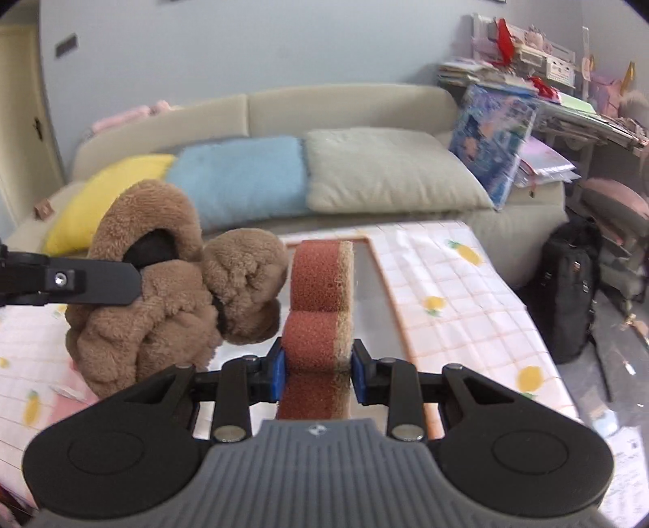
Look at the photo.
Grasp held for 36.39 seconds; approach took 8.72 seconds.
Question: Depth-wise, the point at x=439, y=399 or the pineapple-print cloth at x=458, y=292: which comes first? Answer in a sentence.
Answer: It's the point at x=439, y=399.

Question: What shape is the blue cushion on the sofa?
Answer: Roughly rectangular

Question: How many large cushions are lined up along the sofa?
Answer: Three

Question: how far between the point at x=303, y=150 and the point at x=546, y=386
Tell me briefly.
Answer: Approximately 30.1 in.

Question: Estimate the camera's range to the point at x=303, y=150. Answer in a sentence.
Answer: Its depth is about 30.7 in.

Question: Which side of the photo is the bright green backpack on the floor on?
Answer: The backpack on the floor is on the right, but it is black, not bright green.

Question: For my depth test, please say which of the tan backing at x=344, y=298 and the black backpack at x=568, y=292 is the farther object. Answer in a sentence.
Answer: The black backpack sits farther back.

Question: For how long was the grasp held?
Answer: 36.39 seconds

